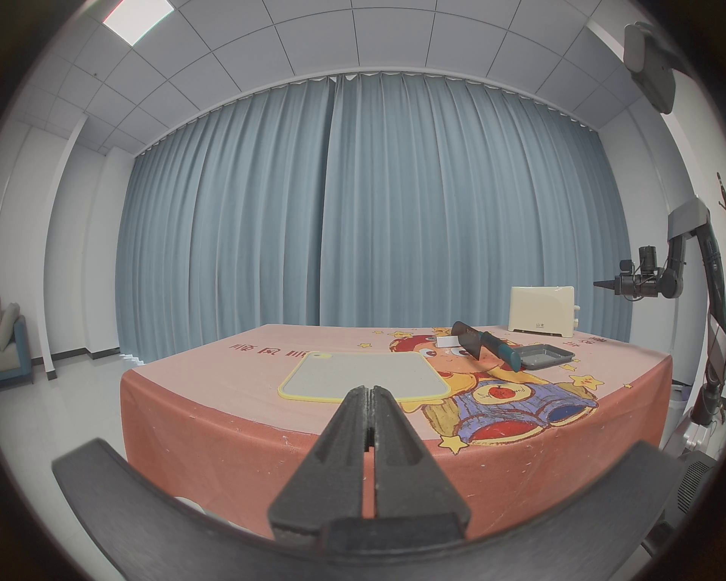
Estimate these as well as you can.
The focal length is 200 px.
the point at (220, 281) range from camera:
1.287 m
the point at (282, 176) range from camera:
1.241 m
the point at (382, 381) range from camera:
0.286 m
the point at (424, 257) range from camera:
1.167 m
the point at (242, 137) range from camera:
1.281 m
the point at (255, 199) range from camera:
1.261 m
